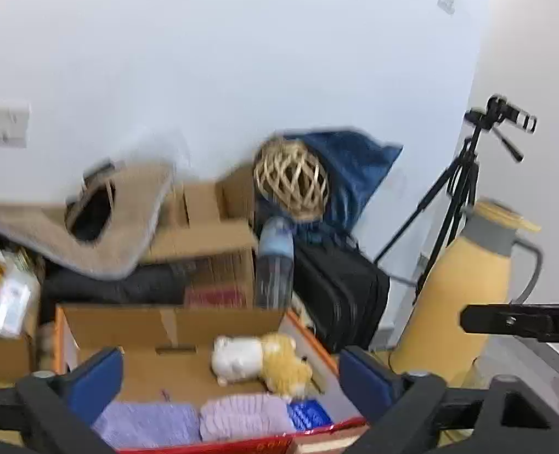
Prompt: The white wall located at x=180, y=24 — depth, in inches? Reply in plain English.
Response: The depth is 35 inches.

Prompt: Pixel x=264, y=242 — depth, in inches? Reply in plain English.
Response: The depth is 31 inches.

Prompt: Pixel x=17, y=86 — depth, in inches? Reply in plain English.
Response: The depth is 30 inches.

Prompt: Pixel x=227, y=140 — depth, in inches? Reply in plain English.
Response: The depth is 41 inches.

